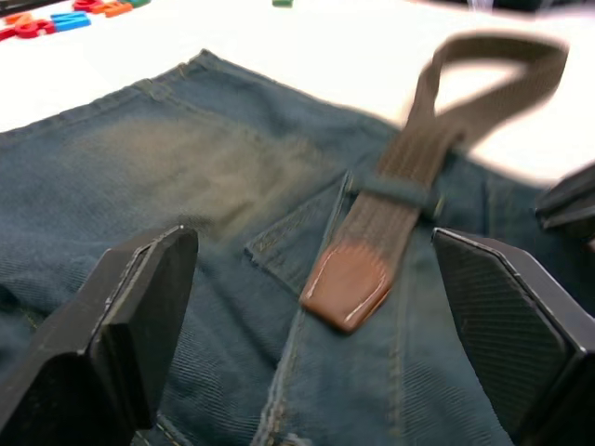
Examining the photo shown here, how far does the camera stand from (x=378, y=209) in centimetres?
19.2

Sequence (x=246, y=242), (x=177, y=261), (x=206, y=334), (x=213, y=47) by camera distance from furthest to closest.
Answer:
1. (x=213, y=47)
2. (x=246, y=242)
3. (x=206, y=334)
4. (x=177, y=261)

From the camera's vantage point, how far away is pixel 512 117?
0.30 meters

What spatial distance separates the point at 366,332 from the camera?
0.14 metres

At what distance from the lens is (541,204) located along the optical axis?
0.556 ft

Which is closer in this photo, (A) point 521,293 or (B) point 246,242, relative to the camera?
(A) point 521,293

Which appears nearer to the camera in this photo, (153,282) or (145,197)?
(153,282)

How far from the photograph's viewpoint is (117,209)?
0.21 m

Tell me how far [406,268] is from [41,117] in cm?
30.5

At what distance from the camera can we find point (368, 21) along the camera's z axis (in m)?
0.50

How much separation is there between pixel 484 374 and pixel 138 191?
7.97 inches

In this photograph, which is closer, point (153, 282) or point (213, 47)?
point (153, 282)

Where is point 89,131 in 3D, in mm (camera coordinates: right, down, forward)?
(-155, -69, 275)

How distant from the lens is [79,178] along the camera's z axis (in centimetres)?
22.9

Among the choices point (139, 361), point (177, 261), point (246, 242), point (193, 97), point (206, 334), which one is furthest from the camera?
point (193, 97)

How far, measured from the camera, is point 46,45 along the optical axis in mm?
419

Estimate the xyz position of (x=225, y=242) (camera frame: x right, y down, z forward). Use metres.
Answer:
(-0.035, 0.010, 0.186)

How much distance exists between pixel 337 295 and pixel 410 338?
3.3 centimetres

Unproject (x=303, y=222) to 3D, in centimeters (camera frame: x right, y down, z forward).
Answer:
(0.5, 0.0, 19.6)

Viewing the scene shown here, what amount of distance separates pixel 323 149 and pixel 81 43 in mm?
357

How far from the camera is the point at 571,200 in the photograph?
150 millimetres

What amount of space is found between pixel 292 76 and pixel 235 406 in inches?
12.31

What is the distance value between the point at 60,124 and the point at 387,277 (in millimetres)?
272
